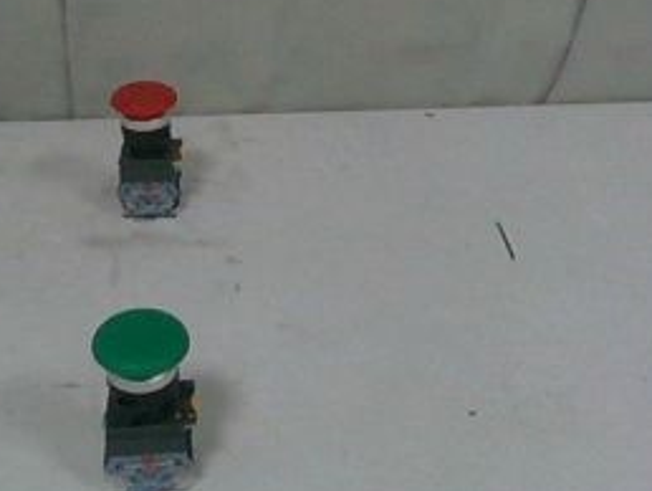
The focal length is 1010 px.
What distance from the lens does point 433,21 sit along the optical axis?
26.39 inches

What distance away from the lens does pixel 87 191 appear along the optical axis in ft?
2.046

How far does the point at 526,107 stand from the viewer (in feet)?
2.394

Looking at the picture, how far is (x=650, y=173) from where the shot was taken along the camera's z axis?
0.664m

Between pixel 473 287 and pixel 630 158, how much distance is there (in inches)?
7.25

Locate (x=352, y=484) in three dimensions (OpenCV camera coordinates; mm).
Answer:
(10, 102, 443)

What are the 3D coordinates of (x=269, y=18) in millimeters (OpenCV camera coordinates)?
(-38, -149, 654)

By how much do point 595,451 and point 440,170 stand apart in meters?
0.240

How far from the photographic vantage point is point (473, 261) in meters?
0.580

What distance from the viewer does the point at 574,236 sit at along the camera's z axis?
60.3 cm

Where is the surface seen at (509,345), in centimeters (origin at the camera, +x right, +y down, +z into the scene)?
(9.0, 4.9, 52.3)

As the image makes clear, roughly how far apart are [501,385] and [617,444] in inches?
2.25

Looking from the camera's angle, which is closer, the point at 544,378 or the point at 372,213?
the point at 544,378

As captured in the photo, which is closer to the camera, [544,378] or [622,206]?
[544,378]

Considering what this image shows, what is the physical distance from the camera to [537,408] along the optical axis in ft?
1.597

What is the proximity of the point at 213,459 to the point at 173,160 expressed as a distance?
0.199 meters

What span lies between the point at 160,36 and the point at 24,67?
0.319ft

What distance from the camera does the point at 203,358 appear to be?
504 mm

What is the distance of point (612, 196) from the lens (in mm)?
640

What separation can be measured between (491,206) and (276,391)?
209 millimetres
